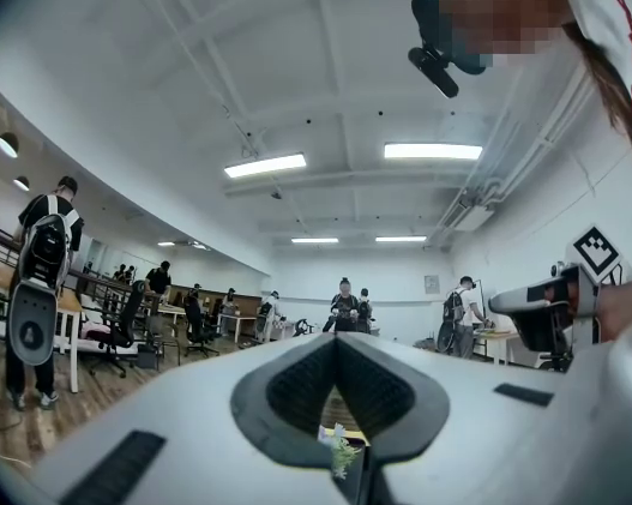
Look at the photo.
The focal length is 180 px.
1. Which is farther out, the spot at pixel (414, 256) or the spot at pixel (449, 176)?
It's the spot at pixel (414, 256).
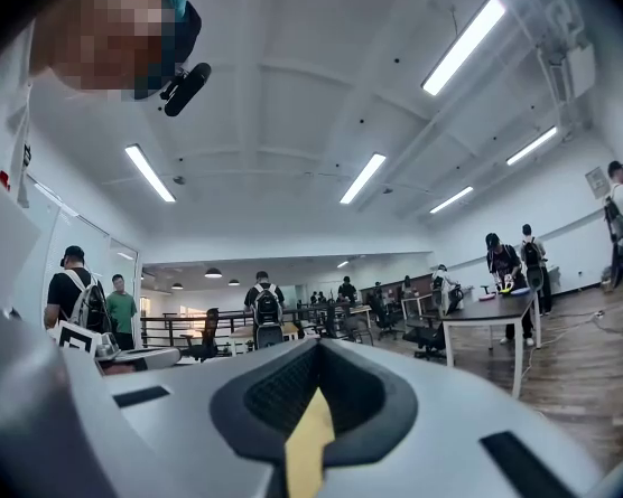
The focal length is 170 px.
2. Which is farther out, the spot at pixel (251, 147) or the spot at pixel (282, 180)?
It's the spot at pixel (282, 180).
